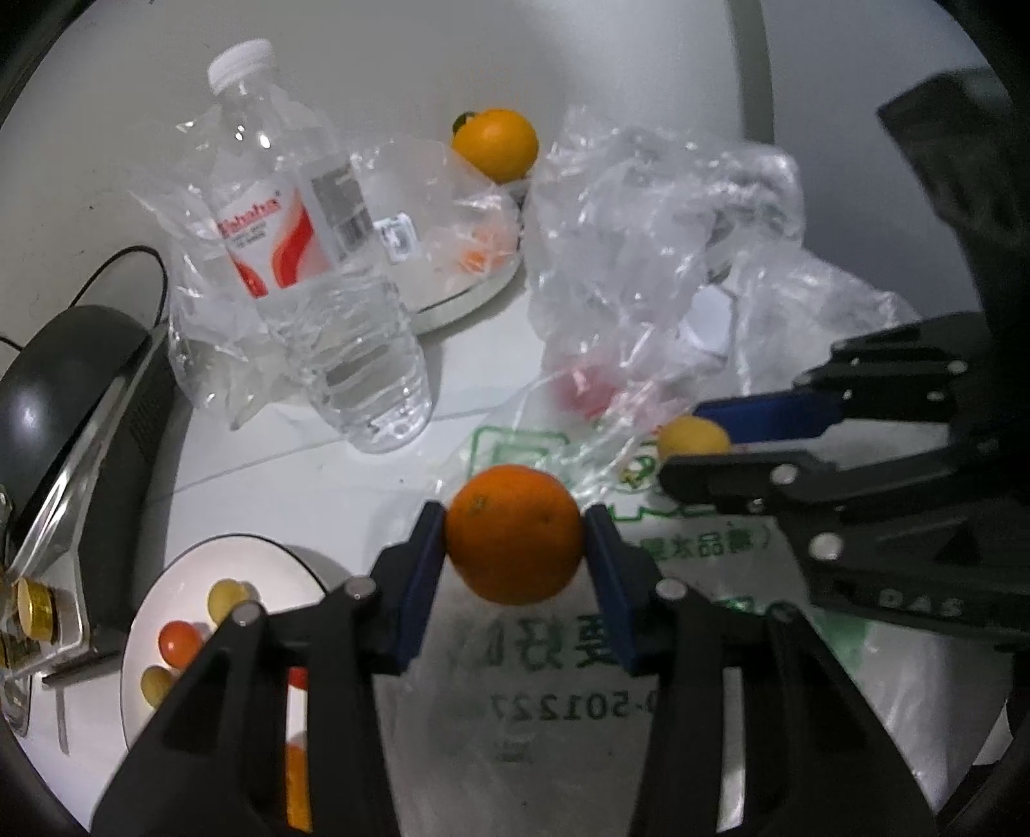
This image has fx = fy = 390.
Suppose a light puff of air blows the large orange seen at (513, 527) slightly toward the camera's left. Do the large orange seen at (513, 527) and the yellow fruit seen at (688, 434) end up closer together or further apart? Further apart.
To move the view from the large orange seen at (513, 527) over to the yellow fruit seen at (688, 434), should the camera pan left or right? Right.
